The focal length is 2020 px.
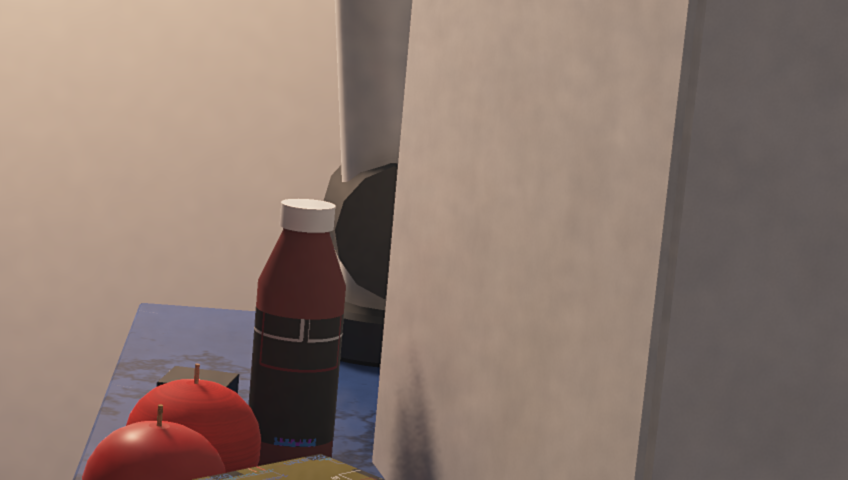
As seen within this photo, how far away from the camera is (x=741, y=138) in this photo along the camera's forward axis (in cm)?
73.6

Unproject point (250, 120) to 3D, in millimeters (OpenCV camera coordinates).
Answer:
(-282, -194, 3281)

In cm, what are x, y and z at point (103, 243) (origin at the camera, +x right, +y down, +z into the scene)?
(-52.4, 0.6, 330.8)

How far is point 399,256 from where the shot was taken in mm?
1111

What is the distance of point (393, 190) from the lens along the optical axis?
52.96 inches

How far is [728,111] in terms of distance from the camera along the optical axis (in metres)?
0.732

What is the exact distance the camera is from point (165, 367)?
51.74 inches

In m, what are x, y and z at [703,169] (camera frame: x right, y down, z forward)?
(0.102, -0.026, 0.735)

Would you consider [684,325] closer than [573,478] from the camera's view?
Yes

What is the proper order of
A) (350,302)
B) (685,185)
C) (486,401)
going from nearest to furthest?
(685,185) < (486,401) < (350,302)

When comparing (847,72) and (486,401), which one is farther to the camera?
(486,401)

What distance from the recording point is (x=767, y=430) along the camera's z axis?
76.4 centimetres

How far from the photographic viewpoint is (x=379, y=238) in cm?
135.1

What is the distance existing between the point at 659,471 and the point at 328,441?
40.2 cm

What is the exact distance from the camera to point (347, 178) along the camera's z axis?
1.377 m

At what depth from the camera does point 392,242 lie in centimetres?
112.7

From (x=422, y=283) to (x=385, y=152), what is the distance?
0.998 feet

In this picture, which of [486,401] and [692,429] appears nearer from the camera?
[692,429]

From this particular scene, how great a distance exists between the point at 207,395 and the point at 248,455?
37 mm

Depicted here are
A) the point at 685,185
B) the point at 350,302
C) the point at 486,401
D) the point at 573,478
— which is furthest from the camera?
the point at 350,302

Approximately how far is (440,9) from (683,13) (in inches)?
12.95

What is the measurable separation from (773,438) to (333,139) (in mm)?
2555

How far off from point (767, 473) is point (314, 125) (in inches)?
100.55
